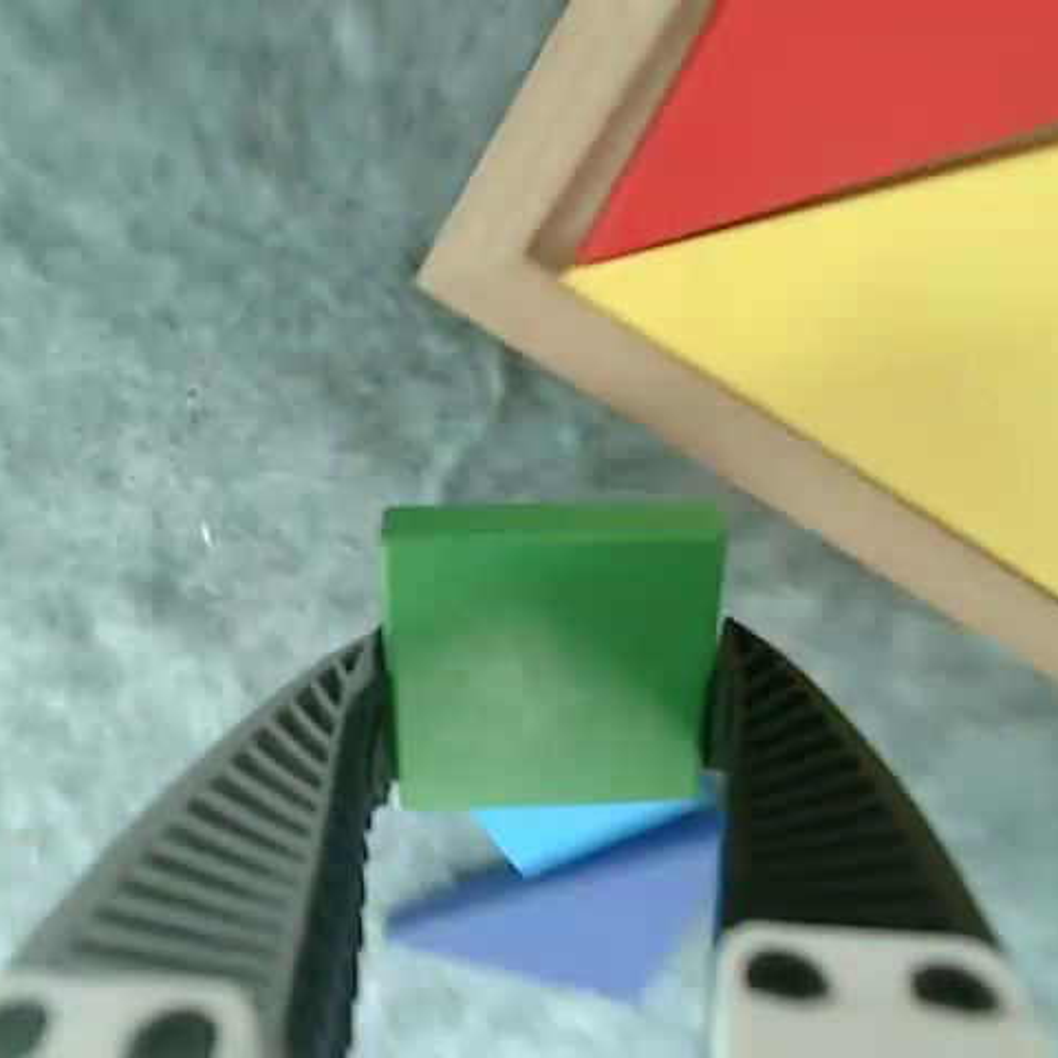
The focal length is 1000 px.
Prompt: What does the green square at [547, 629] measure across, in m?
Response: Approximately 0.037 m.

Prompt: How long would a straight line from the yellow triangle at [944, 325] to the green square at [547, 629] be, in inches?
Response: Approximately 2.3 in.

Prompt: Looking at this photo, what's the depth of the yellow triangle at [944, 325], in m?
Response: Approximately 0.119 m.

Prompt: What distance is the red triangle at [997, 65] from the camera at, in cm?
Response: Approximately 10.2 cm.

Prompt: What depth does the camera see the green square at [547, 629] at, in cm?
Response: Approximately 11.4 cm.

